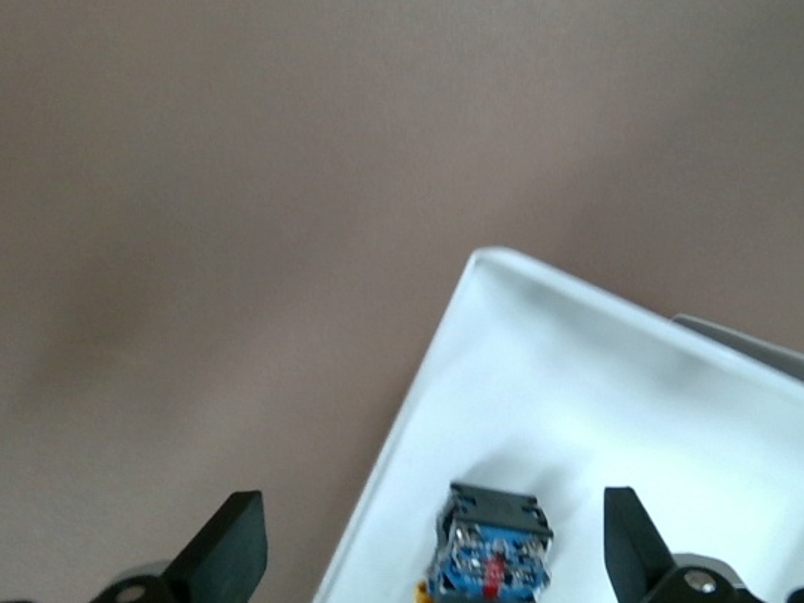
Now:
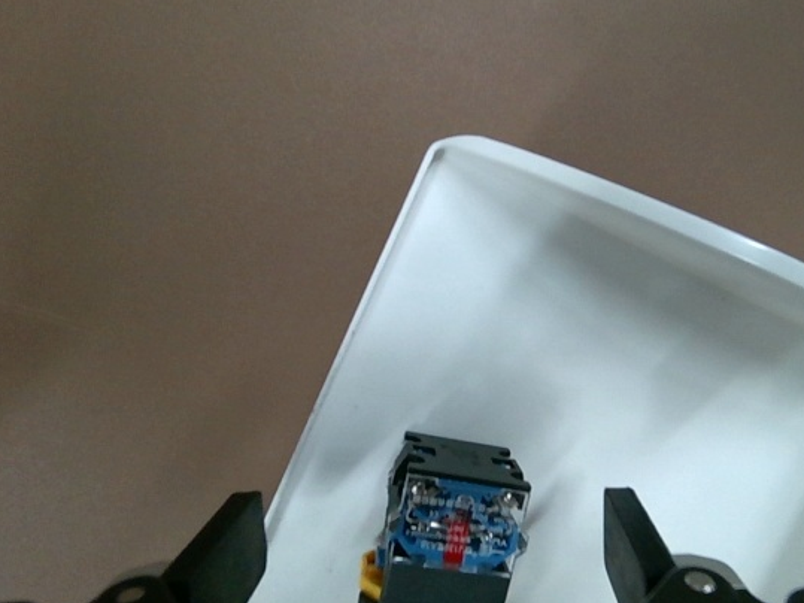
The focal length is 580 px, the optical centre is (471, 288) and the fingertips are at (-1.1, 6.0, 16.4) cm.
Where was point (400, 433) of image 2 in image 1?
[446, 483]
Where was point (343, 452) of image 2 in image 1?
[399, 499]
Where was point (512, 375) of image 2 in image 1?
[538, 436]
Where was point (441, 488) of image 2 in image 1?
[481, 533]
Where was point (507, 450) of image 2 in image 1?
[534, 498]
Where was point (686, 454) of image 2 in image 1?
[688, 503]
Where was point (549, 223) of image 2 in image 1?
[570, 315]
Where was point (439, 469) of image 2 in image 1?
[479, 517]
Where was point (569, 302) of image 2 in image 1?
[586, 377]
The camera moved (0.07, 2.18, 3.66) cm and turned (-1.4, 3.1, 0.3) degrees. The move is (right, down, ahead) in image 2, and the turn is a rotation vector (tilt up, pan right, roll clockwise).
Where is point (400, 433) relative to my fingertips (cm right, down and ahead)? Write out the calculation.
In image 1: (446, 483)
Lens distortion: small
Corrected for the turn = (446, 483) rotated by (1.4, -3.1, -0.3) degrees = (416, 468)
Parallax in y = 468 - 433 = 35 px
Pixels from centre = 468 - 288 = 180 px
Depth = (focal length * move down - pixels from centre * move ahead) / parallax = (580 * 2.18 - 180 * 3.66) / 35 = (1264.4 - 658.8) / 35 = 605.6 / 35 = 17.3 cm
Right of the camera = (x - centre x) * depth / focal length = (400 - 471) * 17.3 / 580 = -2.1 cm
Down from the camera = (y - centre y) * depth / focal length = (433 - 288) * 17.3 / 580 = 4.3 cm
Offset = (right, down, depth) - fingertips = (-2.1, 4.3, 17.3) - (-1.1, 6.0, 16.4) = (-1.0, -1.7, 0.9) cm
Between the fingers? maybe
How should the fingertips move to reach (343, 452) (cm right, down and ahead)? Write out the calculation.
In image 1: (399, 499)
Lens distortion: small
Corrected for the turn = (399, 499) rotated by (1.4, -3.1, -0.3) degrees = (369, 485)
Parallax in y = 485 - 452 = 33 px
Pixels from centre = 485 - 288 = 197 px
Depth = (focal length * move down - pixels from centre * move ahead) / parallax = (580 * 2.18 - 197 * 3.66) / 33 = (1264.4 - 721.02) / 33 = 543.38 / 33 = 16.5 cm
Right of the camera = (x - centre x) * depth / focal length = (343 - 471) * 16.5 / 580 = -3.6 cm
Down from the camera = (y - centre y) * depth / focal length = (452 - 288) * 16.5 / 580 = 4.7 cm
Offset = (right, down, depth) - fingertips = (-3.6, 4.7, 16.5) - (-1.1, 6.0, 16.4) = (-2.5, -1.3, 0.1) cm
Between the fingers? maybe
